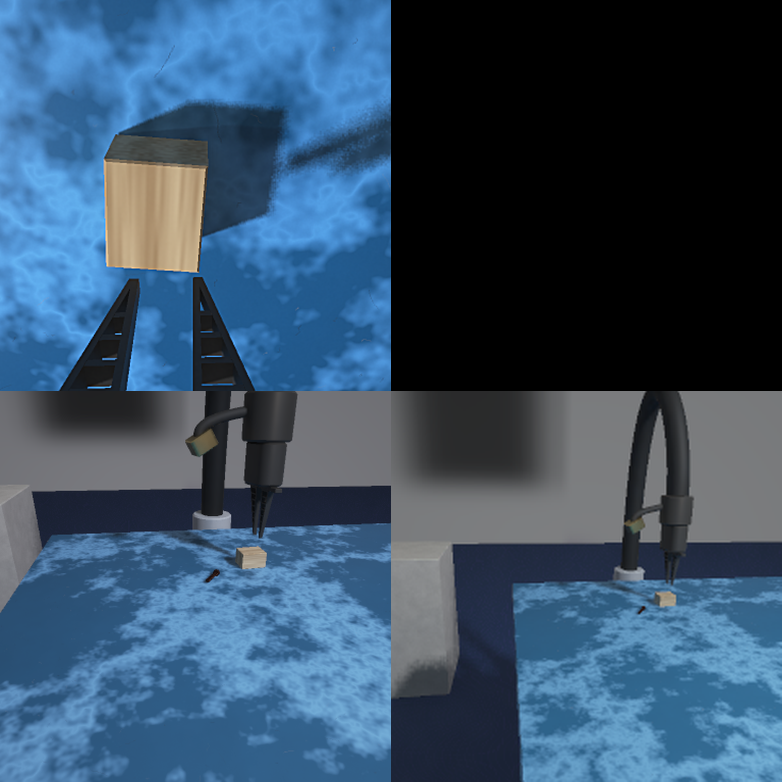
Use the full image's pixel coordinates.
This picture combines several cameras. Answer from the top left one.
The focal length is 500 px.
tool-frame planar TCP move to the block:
0.4 centimetres to the left; 1.8 centimetres up
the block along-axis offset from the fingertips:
2.1 centimetres
